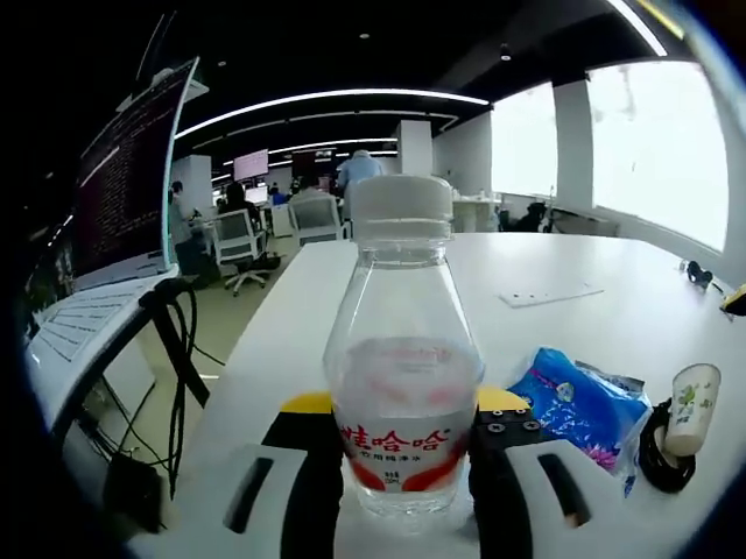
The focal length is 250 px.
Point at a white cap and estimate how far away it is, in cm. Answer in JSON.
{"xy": [392, 206], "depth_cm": 6.2}
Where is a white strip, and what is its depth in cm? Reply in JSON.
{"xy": [374, 90], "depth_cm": 292.6}
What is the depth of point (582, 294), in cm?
41.5
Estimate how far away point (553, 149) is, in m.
2.44
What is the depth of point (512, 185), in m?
3.50
